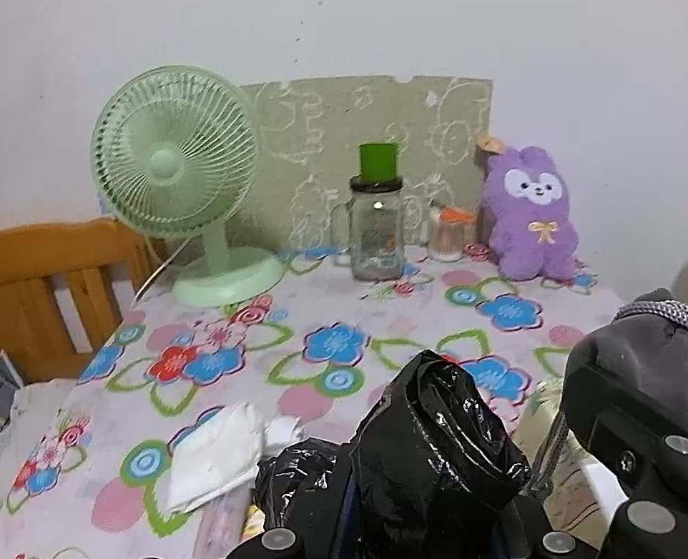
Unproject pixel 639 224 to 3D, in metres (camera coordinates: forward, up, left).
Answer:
(0.690, 0.124, -0.543)

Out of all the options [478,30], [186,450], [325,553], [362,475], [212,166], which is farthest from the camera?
[478,30]

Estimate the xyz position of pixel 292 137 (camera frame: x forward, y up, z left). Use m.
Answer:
(0.673, 0.226, 0.087)

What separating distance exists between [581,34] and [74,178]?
899 millimetres

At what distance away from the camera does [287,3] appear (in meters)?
0.578

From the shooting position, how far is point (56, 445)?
358mm

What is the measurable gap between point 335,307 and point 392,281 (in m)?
0.100

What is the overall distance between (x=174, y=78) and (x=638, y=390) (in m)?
0.502

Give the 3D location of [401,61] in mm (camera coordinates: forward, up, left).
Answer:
(614, 336, -75)

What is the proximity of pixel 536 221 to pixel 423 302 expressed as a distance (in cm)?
20.3

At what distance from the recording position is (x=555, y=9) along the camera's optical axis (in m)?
0.549

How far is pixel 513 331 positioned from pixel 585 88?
0.449 m

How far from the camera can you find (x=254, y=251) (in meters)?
0.698

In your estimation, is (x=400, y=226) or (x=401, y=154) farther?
(x=401, y=154)

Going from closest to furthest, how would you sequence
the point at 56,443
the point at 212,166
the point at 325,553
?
the point at 325,553, the point at 56,443, the point at 212,166

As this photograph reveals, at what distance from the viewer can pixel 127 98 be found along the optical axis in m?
0.434

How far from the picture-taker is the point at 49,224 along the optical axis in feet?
2.325

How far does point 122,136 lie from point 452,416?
501mm

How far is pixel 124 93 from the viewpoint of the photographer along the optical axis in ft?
1.418

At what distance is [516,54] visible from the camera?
59.2 cm

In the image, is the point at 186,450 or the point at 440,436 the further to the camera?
the point at 186,450

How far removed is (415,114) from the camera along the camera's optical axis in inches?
25.54

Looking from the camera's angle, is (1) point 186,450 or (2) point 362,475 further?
(1) point 186,450
